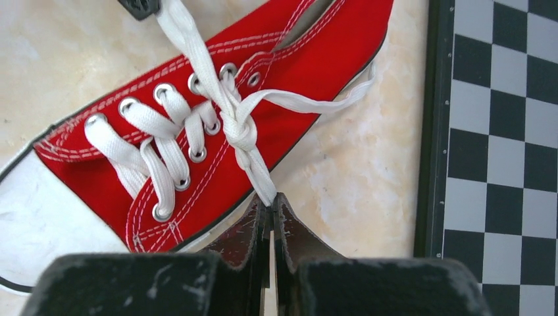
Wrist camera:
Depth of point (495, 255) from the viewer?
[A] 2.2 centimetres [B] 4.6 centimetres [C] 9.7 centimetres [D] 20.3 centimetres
D
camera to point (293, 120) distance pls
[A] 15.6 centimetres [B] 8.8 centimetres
A
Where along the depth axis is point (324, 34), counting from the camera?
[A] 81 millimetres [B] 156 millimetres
B
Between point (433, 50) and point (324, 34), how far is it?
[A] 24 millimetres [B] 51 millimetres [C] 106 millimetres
C
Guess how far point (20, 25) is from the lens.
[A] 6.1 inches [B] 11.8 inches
A
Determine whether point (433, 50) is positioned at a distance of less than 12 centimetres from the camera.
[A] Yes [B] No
B
